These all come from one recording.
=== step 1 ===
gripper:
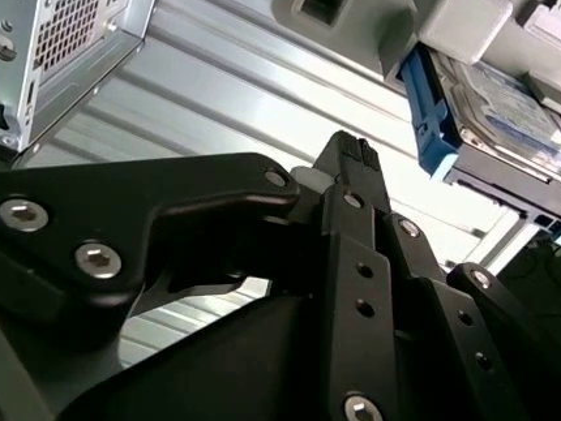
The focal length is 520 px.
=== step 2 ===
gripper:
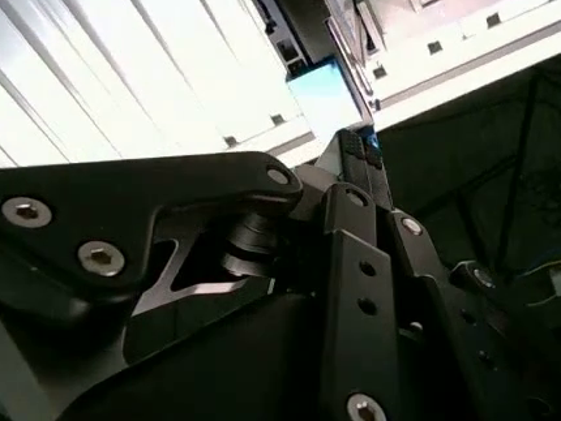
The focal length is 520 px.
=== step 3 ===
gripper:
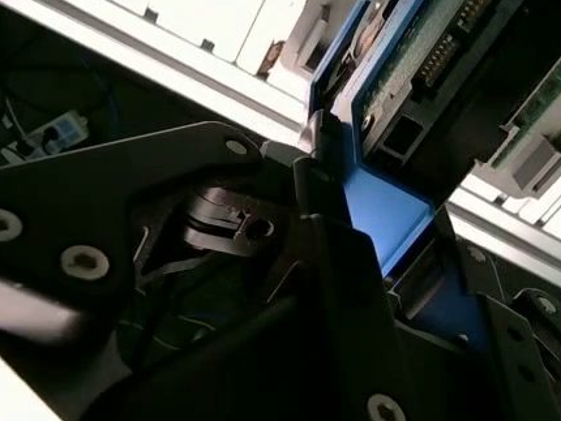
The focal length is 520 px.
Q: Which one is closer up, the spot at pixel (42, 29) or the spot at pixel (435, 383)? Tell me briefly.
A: The nearer one is the spot at pixel (435, 383).
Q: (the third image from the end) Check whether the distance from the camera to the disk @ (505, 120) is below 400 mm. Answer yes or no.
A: Yes.
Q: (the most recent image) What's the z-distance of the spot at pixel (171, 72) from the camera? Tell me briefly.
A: Depth: 350 mm.
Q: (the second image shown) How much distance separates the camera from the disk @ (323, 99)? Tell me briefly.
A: About 195 mm from the camera.
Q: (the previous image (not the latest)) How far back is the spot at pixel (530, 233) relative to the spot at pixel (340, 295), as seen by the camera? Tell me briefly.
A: The spot at pixel (530, 233) sits 1318 mm further back.
